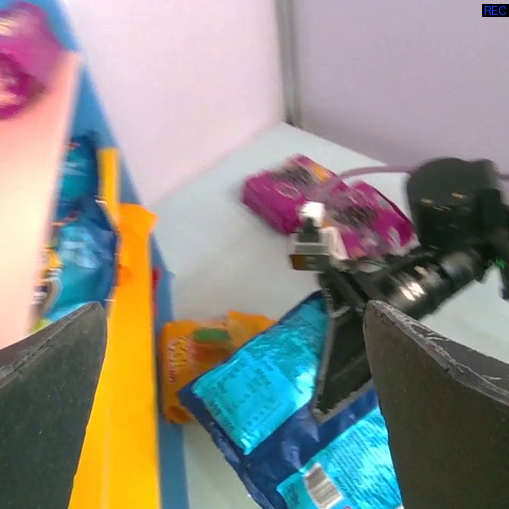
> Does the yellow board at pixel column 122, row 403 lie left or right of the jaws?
left
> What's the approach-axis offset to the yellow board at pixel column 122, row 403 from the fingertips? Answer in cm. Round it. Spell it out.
ten centimetres
